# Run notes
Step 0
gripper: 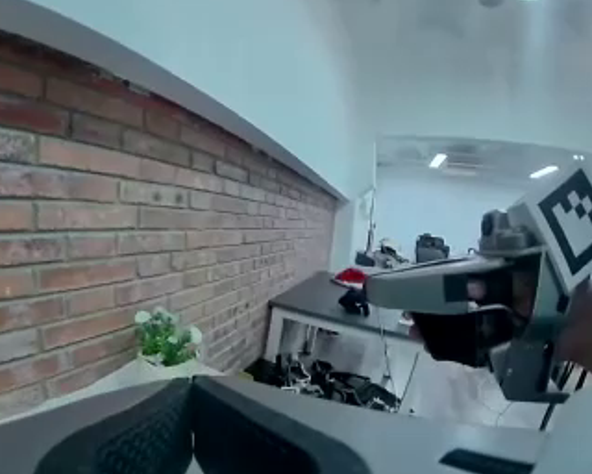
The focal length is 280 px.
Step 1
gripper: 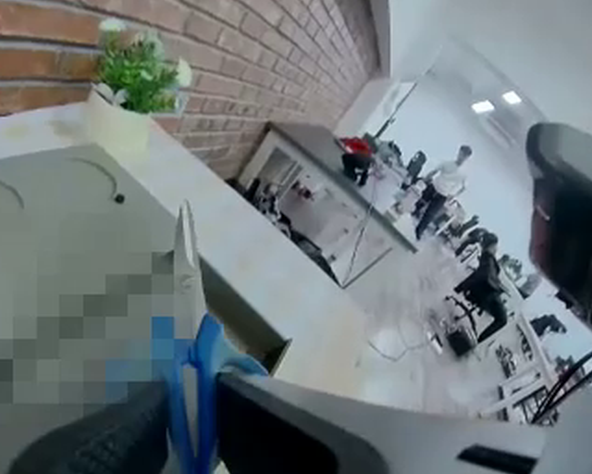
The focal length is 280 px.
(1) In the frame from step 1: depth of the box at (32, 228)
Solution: 0.15m
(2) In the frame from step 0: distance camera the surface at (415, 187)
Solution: 4.93m
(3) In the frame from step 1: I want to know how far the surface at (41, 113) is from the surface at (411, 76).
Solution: 3.42m
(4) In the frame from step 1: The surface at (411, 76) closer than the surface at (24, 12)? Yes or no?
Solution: no
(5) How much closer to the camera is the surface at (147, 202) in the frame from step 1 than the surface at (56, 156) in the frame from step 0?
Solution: 0.09m
